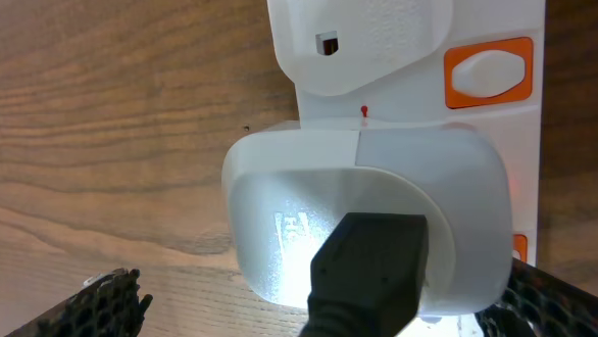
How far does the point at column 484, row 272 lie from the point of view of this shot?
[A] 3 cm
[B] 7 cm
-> B
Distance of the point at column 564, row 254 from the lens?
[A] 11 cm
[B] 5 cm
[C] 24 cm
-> A
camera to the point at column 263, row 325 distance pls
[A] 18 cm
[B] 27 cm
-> A
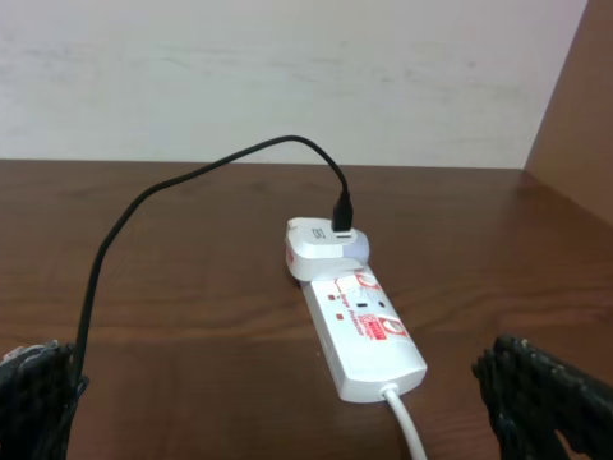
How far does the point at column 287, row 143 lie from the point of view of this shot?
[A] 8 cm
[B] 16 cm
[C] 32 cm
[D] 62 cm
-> D
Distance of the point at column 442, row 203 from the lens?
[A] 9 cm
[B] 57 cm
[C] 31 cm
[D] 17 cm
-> B
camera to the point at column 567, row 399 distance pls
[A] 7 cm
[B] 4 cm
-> A
